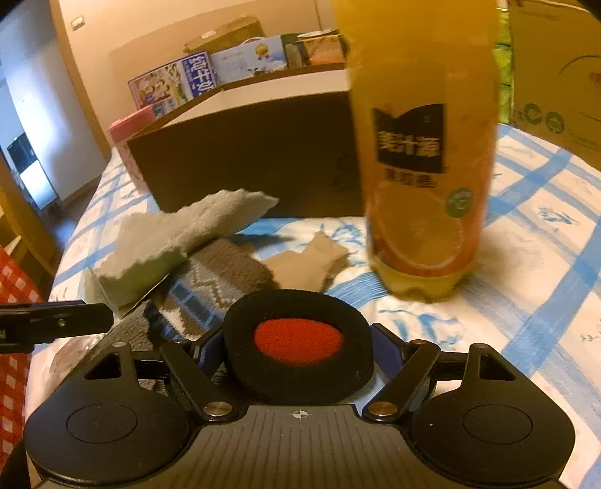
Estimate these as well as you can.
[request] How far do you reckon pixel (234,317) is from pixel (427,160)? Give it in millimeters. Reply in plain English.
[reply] Somewhere around 122 mm.
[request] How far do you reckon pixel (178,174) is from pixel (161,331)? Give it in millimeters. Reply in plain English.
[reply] Somewhere around 165 mm.
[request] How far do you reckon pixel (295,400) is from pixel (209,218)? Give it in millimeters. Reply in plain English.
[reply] Somewhere around 156 mm.
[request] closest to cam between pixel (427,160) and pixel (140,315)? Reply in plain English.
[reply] Pixel (427,160) is closest.
